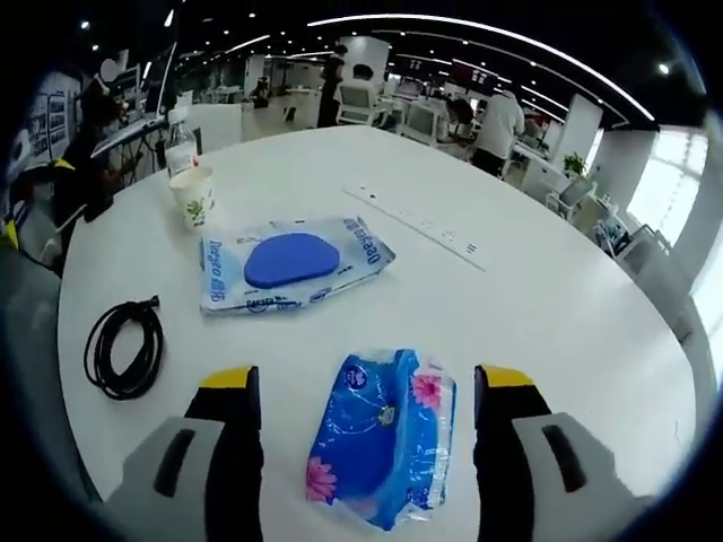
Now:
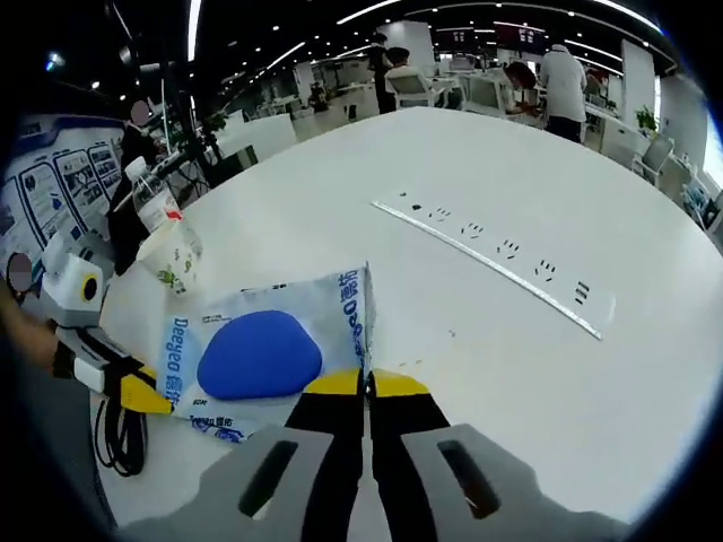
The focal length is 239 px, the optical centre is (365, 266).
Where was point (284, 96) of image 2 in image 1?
[229, 85]
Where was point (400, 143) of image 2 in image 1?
[354, 154]
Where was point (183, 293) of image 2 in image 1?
[201, 225]
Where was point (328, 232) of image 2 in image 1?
[316, 201]
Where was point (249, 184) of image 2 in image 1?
[229, 160]
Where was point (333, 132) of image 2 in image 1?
[295, 133]
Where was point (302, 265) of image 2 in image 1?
[303, 217]
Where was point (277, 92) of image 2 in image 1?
[223, 79]
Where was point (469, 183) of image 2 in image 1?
[405, 188]
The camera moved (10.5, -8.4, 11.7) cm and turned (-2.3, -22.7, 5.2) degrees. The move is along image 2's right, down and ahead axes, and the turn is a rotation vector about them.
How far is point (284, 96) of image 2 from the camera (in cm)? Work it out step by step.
Match in image 1: (229, 85)
Lens distortion: too large to triangulate
Depth by eye ≈ 418.3 cm
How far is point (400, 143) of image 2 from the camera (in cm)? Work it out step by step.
Match in image 1: (354, 154)
Lens distortion: too large to triangulate
Depth by eye ≈ 45.5 cm
